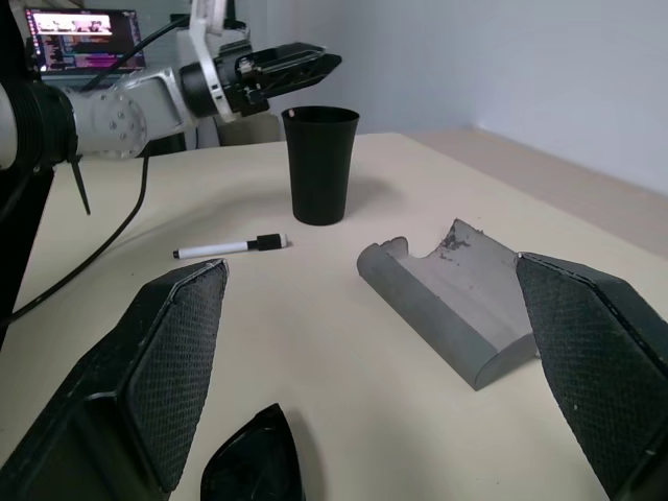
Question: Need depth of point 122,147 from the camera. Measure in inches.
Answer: Roughly 13.7 in from the viewpoint.

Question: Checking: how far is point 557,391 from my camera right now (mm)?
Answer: About 82 mm from the camera.

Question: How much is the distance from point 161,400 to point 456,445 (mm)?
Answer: Best guess: 213 mm.

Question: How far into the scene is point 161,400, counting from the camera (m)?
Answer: Roughly 0.065 m from the viewpoint.

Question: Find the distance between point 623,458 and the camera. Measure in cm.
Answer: It's about 6.5 cm away.

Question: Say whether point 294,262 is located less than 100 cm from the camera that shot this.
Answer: Yes.

